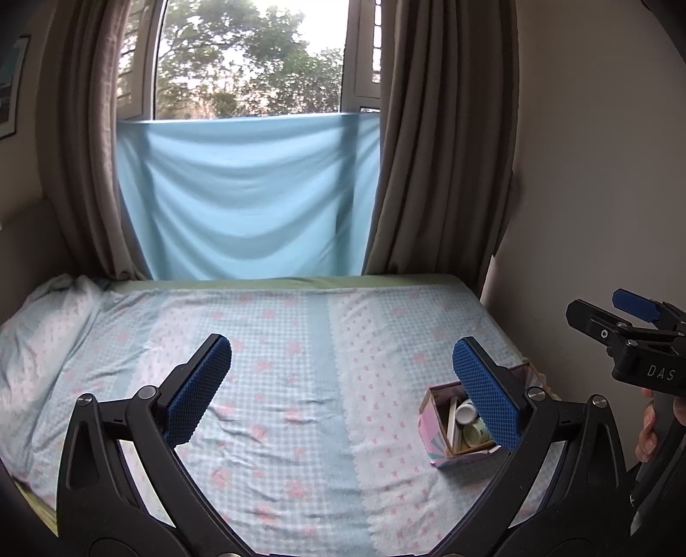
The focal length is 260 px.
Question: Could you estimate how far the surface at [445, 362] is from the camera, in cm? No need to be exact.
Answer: Roughly 68 centimetres.

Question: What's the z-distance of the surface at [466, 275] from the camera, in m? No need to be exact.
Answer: Roughly 1.12 metres.

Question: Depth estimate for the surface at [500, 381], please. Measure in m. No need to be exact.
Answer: Roughly 0.07 metres.

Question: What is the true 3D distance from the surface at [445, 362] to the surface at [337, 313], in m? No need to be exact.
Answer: Roughly 0.37 metres.

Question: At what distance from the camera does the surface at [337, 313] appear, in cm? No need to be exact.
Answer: Roughly 85 centimetres.

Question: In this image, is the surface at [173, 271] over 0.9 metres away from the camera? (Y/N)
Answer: Y.

